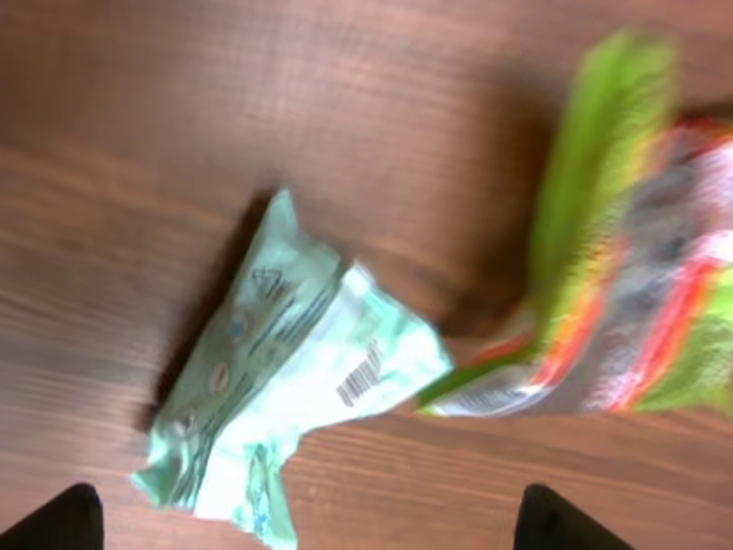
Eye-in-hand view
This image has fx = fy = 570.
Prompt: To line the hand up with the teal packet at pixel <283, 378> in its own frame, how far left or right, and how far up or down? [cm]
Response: Left: 0.5cm and down: 2.3cm.

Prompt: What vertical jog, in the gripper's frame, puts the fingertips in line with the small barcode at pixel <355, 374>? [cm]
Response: Down: 2.8cm.

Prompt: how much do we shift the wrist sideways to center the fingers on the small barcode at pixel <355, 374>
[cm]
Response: Right: 1.8cm.

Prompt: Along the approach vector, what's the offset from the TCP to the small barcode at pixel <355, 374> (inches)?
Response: 3.5in.

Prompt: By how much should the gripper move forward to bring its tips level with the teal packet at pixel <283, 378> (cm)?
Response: 8.0cm.

